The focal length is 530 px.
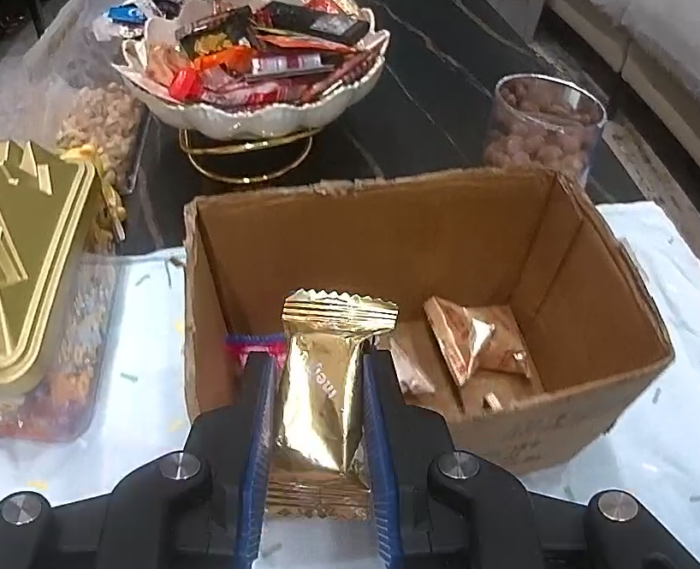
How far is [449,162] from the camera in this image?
554mm

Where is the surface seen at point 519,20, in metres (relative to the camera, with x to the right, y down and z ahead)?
(0.582, -0.864, 1.531)

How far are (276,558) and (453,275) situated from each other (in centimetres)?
22.8

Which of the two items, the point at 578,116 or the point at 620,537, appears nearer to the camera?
the point at 620,537

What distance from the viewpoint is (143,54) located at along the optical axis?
47.3 centimetres

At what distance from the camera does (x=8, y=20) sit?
1684 millimetres

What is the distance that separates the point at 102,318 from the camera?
1.276 feet

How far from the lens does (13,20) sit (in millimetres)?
1717

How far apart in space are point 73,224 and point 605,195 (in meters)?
0.522

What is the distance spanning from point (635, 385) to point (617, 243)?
0.272ft

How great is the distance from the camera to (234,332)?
0.378 m

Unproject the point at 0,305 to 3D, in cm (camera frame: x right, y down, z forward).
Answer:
(-20.8, 1.7, 26.6)

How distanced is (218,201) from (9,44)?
6.927 feet

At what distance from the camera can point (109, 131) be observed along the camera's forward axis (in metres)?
0.540

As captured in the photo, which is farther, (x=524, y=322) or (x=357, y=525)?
(x=524, y=322)

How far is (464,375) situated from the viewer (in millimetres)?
353

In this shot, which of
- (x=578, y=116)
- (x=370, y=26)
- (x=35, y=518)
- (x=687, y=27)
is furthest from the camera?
(x=687, y=27)

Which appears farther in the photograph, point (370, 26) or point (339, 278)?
point (370, 26)

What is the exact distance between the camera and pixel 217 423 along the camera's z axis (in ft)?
0.310

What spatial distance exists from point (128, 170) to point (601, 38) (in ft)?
4.370

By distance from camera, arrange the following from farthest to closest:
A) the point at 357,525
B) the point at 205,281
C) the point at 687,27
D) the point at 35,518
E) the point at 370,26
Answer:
the point at 687,27 → the point at 370,26 → the point at 357,525 → the point at 205,281 → the point at 35,518

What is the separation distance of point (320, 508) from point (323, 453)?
16 millimetres

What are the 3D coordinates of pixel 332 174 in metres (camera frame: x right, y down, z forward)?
(-0.018, -0.114, 0.536)
